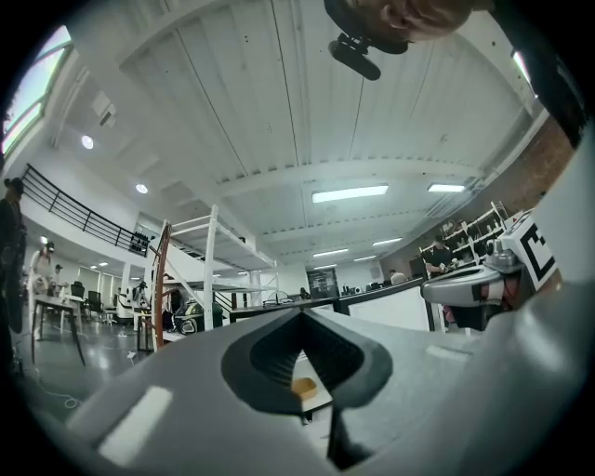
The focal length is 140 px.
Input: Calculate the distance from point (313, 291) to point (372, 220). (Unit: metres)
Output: 2.87 m
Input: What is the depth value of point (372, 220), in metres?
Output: I'd say 3.42 m.
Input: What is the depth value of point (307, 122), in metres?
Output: I'd say 1.23 m.
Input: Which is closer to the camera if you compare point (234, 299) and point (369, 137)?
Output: Point (369, 137), it seems.
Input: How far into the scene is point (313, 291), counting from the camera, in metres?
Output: It's 4.50 m away.
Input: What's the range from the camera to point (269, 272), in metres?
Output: Maybe 4.78 m.
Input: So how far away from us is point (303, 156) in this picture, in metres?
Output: Maybe 1.66 m.
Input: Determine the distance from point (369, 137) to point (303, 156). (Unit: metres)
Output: Roughly 0.88 m.
